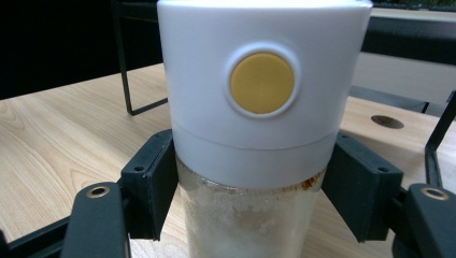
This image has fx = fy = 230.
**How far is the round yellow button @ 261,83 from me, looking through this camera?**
approx. 53 mm

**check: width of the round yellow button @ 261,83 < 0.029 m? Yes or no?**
yes

